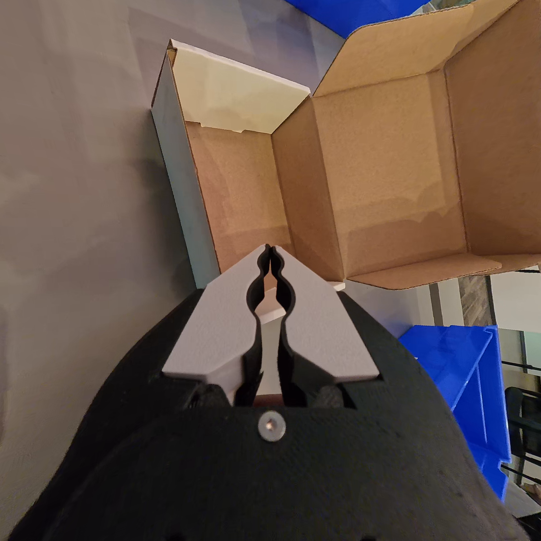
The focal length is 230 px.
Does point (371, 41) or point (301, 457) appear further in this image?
point (371, 41)

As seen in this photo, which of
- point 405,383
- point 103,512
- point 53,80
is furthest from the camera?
point 53,80

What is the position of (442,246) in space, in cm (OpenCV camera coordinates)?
(14.0, -1.9, 18.5)

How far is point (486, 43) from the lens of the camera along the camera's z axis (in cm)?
14.6

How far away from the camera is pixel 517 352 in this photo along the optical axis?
403.2 centimetres

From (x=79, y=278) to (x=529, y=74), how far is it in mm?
286

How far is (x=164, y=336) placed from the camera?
0.075m

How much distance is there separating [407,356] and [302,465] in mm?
45

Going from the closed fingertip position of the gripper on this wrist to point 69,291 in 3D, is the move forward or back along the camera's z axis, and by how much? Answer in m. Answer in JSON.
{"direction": "back", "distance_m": 0.026}

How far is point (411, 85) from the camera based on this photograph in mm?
170

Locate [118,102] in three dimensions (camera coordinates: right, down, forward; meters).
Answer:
(-0.097, -0.107, 0.144)

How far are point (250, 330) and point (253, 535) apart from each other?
4.6cm

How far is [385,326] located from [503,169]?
0.237 metres

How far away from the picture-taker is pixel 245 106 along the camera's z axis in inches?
6.53

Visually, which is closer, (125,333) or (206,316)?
(206,316)

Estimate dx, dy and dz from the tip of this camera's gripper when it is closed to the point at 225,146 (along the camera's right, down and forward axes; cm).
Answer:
(-3.7, -8.6, 3.3)

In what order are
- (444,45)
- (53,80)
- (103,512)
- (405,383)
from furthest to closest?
(444,45) > (53,80) > (405,383) > (103,512)

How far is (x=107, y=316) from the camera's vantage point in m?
0.136

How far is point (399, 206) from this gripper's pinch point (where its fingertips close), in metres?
0.113

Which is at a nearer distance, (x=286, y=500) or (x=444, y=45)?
(x=286, y=500)

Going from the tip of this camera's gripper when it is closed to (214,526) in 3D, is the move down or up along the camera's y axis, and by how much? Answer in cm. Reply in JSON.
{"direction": "down", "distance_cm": 5.7}

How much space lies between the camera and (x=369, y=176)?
0.178 m

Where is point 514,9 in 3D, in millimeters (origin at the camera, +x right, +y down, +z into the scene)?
(142, -151, 132)

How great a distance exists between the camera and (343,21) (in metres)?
0.272

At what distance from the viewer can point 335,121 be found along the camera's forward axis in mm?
171

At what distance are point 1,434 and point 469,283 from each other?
4195 mm

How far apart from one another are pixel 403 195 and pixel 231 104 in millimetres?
147
